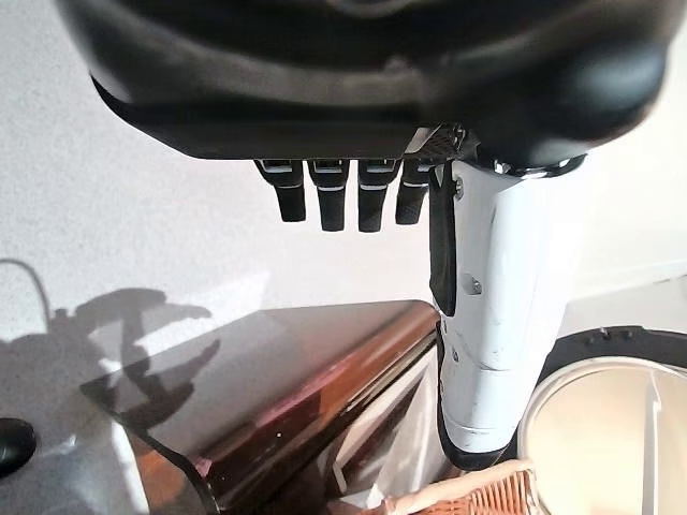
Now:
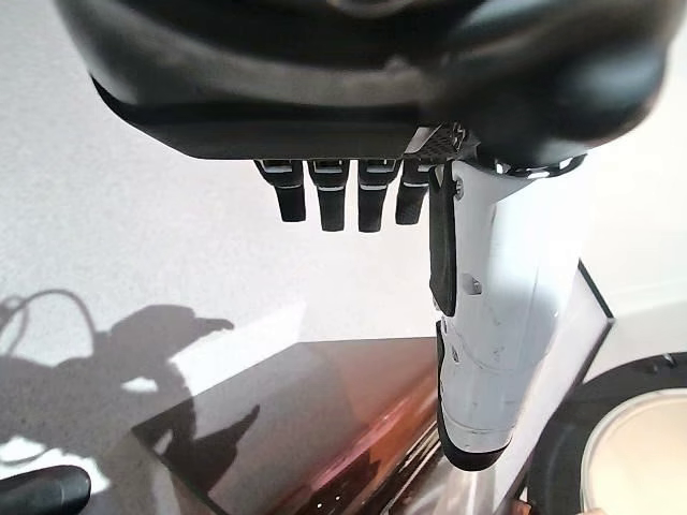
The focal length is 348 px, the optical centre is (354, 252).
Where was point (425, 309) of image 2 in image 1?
[388, 283]
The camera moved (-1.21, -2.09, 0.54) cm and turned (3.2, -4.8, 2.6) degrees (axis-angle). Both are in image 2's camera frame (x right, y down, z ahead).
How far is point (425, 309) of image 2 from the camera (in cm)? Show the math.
Same point in image 1: (388, 283)
Lens distortion: small
Corrected for the turn = (388, 283) rotated by (-3.2, 4.8, -2.6) degrees = (420, 301)
Disparity in y = 301 - 309 = -8 px, too small to triangulate
Estimated depth ≈ 95.4 cm
